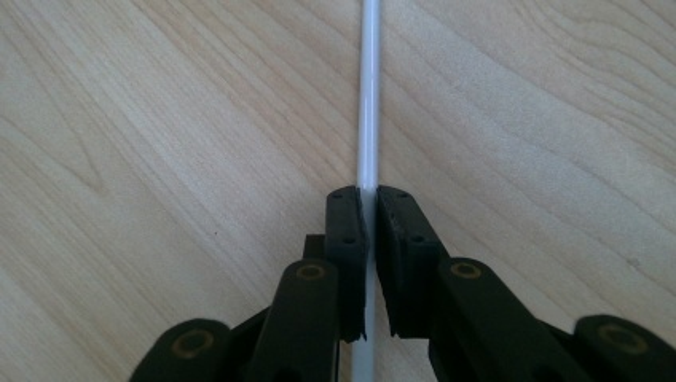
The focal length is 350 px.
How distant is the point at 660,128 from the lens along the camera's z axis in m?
0.108

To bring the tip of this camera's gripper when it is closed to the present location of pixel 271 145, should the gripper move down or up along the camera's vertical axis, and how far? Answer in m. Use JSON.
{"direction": "up", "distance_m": 0.021}

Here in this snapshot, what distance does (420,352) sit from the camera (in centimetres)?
11.2

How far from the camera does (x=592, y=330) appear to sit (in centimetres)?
5.4

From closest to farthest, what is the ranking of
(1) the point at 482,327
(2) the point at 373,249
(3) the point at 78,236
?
(1) the point at 482,327 → (2) the point at 373,249 → (3) the point at 78,236

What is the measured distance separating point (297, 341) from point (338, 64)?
0.276 ft

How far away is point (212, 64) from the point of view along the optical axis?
0.109 m

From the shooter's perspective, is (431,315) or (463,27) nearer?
(431,315)

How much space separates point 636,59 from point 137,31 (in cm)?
15.6

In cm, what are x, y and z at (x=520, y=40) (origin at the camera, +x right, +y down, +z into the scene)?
(5.7, -4.7, 10.7)

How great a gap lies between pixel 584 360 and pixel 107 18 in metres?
0.148

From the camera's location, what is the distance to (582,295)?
0.362 ft

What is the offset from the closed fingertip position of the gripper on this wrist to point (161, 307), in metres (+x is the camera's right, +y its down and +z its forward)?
(-0.066, 0.032, 0.000)

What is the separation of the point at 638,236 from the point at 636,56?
56 millimetres

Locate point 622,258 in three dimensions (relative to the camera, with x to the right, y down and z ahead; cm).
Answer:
(9.1, 2.2, 11.0)

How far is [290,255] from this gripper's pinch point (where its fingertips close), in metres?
0.028

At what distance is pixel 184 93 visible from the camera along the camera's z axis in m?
0.109

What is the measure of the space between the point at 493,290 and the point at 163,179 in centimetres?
9.9

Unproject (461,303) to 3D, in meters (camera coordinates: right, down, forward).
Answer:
(0.021, 0.019, 0.060)

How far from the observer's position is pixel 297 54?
108mm

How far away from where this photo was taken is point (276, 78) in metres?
0.109

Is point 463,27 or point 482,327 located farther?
point 463,27

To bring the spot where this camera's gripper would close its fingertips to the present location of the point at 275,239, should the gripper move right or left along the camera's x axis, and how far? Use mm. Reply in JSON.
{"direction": "left", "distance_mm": 29}

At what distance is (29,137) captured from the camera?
11.1 centimetres

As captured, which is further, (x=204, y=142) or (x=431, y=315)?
(x=204, y=142)

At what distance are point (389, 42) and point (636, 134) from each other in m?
0.083

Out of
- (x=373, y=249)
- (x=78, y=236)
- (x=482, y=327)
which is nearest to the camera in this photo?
(x=482, y=327)
